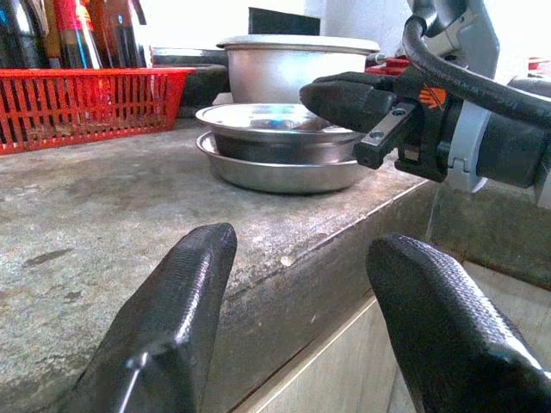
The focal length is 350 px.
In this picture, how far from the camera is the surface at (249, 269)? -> 18.4 centimetres
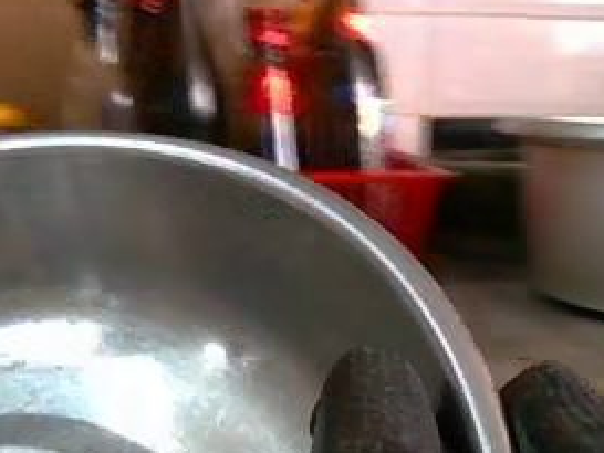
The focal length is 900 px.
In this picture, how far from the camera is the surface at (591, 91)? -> 91.7 centimetres
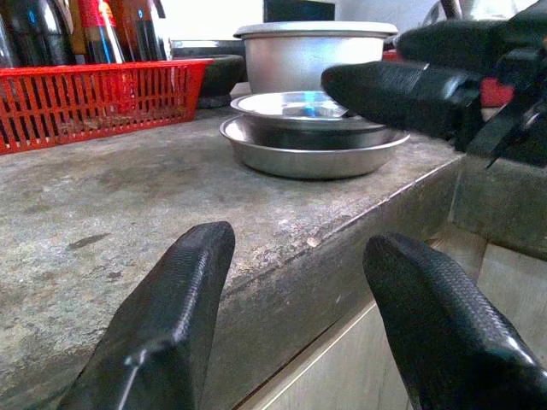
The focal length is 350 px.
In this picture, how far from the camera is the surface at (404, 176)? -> 29.2 centimetres
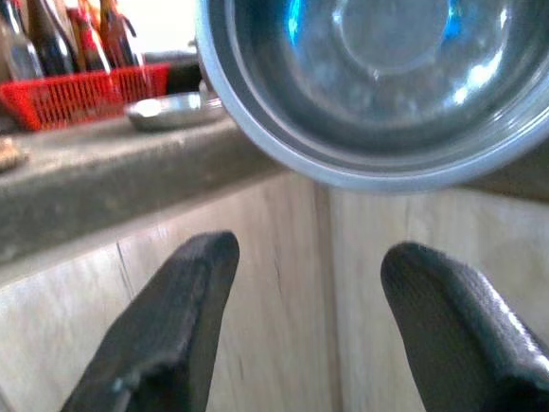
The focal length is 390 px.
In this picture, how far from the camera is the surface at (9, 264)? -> 39.2 centimetres
